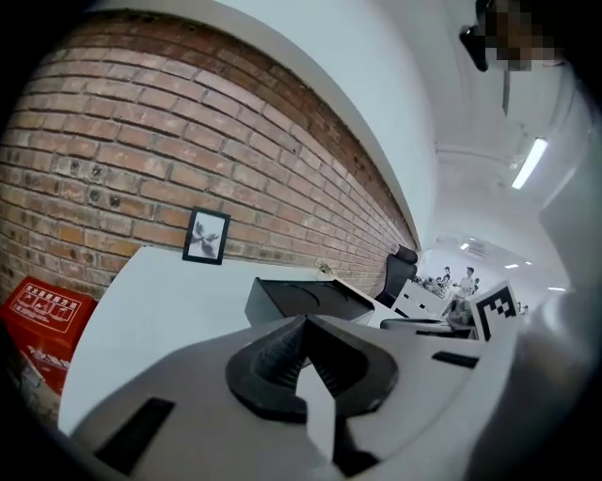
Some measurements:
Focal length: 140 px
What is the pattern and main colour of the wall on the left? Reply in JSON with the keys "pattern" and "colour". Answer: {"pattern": "brick", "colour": "reddish-brown"}
The point at (192, 266) is how far from the camera? Reply in plain English. Answer: Approximately 30.9 centimeters.
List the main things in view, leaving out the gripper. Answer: Framed picture, dark open container, red box, black chair, white table, people in the background
Estimate the real-world distance between the point at (197, 226) and the box near (306, 300). Reply in plain English. Answer: The distance is about 34.2 centimeters.
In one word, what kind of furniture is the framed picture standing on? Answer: Table
Given the box near (306, 300) and the point at (197, 226), return the one closer to the camera. Reply in plain English. Answer: Going with the box near (306, 300).
